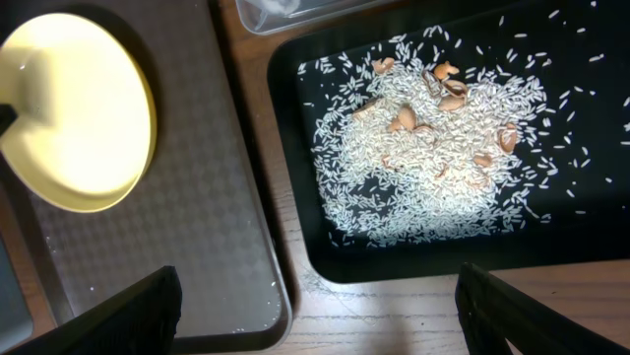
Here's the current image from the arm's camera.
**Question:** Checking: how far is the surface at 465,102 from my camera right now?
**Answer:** 0.238 m

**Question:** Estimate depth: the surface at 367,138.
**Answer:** 0.260 m

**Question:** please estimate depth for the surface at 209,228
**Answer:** 0.314 m

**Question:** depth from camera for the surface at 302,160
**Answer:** 0.270 m

